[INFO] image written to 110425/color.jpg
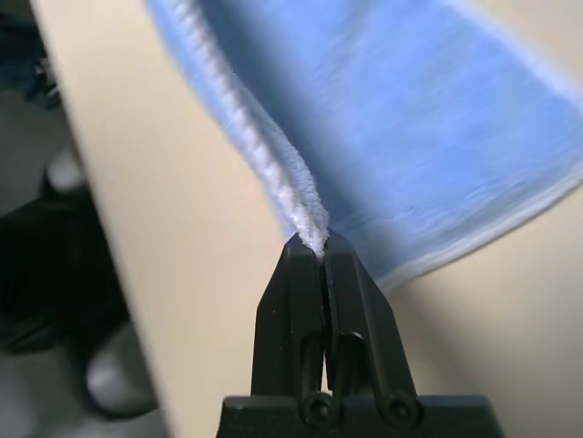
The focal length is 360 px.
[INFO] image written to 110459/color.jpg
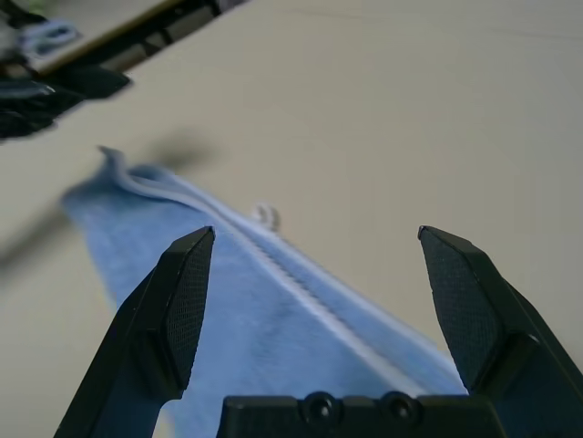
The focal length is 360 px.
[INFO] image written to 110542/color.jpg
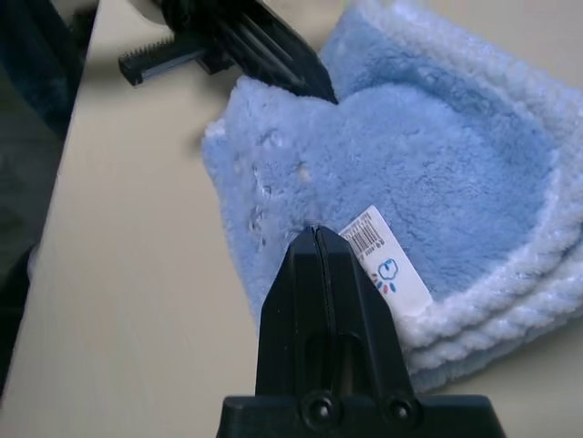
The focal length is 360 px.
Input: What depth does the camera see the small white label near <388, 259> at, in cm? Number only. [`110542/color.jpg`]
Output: 12.2
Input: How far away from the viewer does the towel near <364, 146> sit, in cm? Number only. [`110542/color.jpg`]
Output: 15.4
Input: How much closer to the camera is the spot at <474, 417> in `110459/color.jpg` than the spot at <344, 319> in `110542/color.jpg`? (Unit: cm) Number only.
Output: 2.2
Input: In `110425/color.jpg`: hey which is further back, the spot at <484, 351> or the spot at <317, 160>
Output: spot at <317, 160>
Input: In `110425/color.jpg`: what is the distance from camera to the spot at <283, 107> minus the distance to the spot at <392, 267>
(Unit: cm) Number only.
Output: 3.7
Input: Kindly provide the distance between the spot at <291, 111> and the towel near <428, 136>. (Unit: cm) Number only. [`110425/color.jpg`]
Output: 7.5
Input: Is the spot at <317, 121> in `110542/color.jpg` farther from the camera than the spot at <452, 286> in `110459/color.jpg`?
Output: Yes.
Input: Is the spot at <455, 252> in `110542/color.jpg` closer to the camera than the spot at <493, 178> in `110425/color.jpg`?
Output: Yes.
